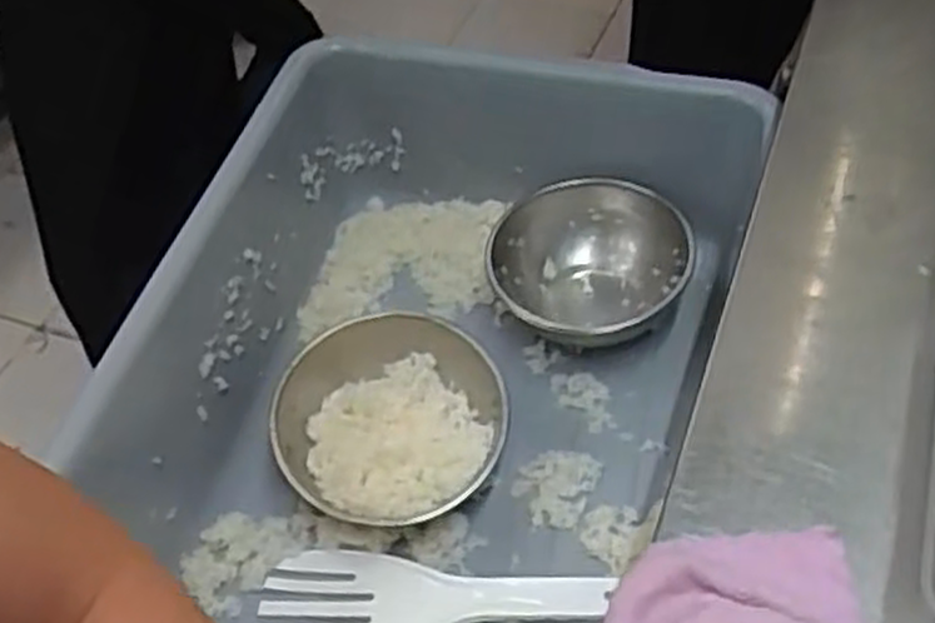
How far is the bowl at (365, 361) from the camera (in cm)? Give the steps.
Endpoints: (268, 418), (509, 418)
Real size ≈ 18.6 cm
Apparent size = 509 − 268 = 241 px
Focal length ≈ 1010 px
Distance from the camera = focal length × real size / apparent size = 1010 × 18.6 / 241 = 78.0 cm
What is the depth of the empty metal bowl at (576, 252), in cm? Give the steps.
Endpoints: (484, 256), (695, 256)
Real size ≈ 18.2 cm
Apparent size = 695 − 484 = 211 px
Distance from the camera = focal length × real size / apparent size = 1010 × 18.2 / 211 = 87.1 cm
